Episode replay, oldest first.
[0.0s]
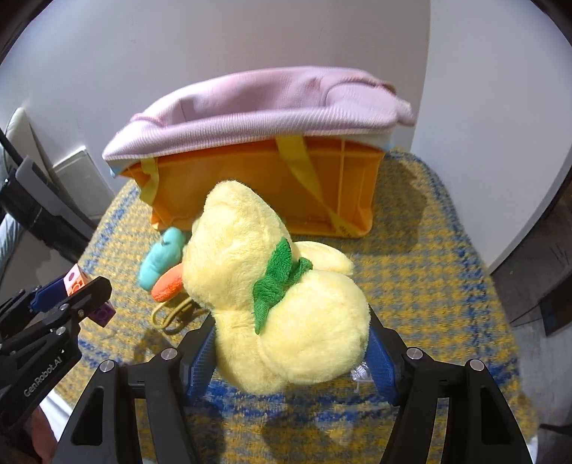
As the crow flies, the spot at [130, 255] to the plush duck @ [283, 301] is 0.287 meters.
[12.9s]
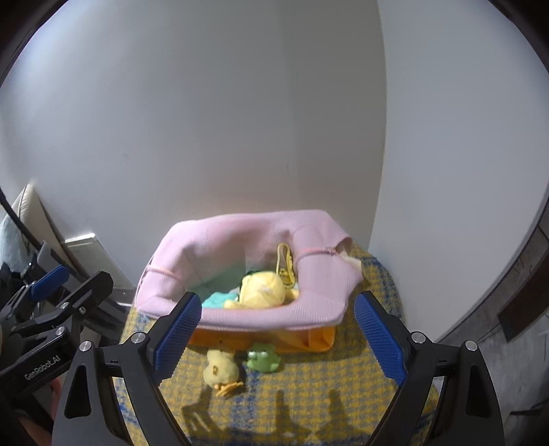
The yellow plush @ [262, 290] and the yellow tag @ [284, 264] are 0.086 meters apart.
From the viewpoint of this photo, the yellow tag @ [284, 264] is 0.333 meters away.
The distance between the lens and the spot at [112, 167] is 0.415 meters.
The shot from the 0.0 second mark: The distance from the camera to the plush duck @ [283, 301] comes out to 0.092 meters.
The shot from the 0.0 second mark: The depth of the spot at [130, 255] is 0.274 meters.
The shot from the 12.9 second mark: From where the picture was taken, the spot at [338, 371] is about 0.266 meters away.
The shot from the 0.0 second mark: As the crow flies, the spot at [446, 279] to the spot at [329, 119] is 0.198 meters.
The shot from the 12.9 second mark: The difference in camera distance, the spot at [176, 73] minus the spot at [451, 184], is 0.097 meters.
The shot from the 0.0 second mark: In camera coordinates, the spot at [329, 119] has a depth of 0.151 meters.
